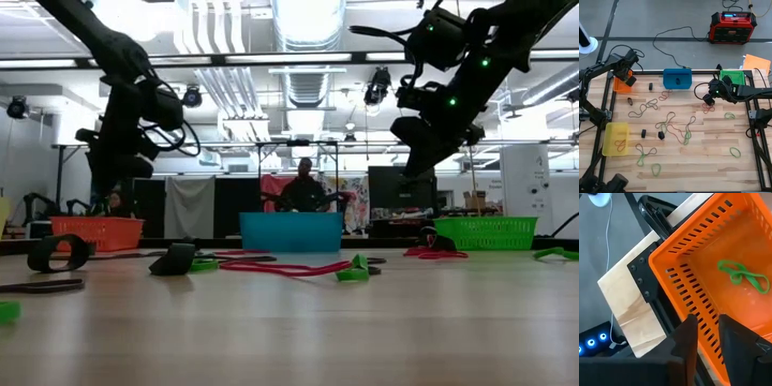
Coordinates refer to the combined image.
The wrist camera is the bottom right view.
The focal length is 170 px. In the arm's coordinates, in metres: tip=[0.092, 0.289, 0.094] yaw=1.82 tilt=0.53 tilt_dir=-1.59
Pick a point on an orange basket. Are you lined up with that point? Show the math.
Orange basket: at (696, 285)
Where the gripper would land: (745, 291)
Error right in the image ≈ -0.056 m
Error up in the image ≈ 0.005 m
Image right, in the arm's axes = (cos(yaw), sin(yaw)) = (cos(1.82), sin(1.82)) = (-0.247, 0.969)
Image up, in the arm's axes = (-sin(yaw), cos(yaw)) = (-0.969, -0.247)
Move = error right · image right + error up · image up = -0.056 · (-0.247, 0.969) + 0.005 · (-0.969, -0.247) = (0.009, -0.055) m
Goal = tip + move = (0.092, 0.289) + (0.009, -0.055) = (0.101, 0.234) m
Length of the move = √(0.009² + (-0.055)²) = 0.056 m
Lined up (within 0.02 m)? 0.056 ≥ 0.02, so no
